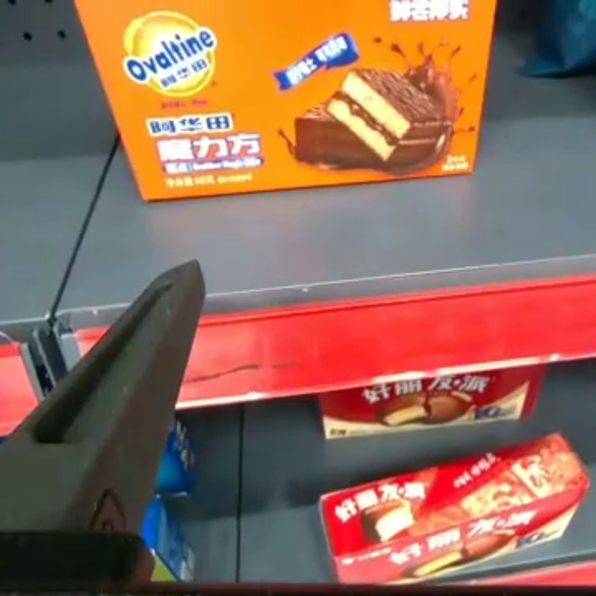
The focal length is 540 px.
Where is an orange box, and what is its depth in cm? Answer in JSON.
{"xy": [290, 91], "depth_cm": 26.0}
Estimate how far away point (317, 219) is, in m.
0.277
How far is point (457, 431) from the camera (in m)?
0.659
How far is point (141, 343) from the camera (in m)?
0.095
